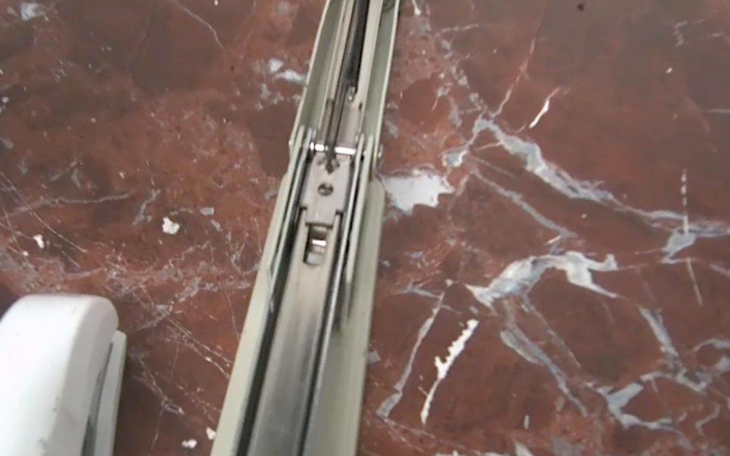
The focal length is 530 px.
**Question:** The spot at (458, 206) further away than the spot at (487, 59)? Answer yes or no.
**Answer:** No

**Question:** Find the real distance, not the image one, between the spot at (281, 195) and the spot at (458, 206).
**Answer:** Straight line: 2.2 in.

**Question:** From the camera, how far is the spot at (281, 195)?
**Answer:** About 6.5 in from the camera.

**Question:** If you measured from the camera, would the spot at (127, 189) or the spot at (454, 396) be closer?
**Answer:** The spot at (454, 396), it seems.

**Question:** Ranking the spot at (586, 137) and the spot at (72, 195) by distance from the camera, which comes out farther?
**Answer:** The spot at (586, 137) lies farther out.

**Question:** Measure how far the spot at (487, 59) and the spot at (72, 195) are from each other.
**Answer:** That's roughly 6.0 in.

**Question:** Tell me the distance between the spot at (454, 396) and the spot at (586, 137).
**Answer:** 3.8 in

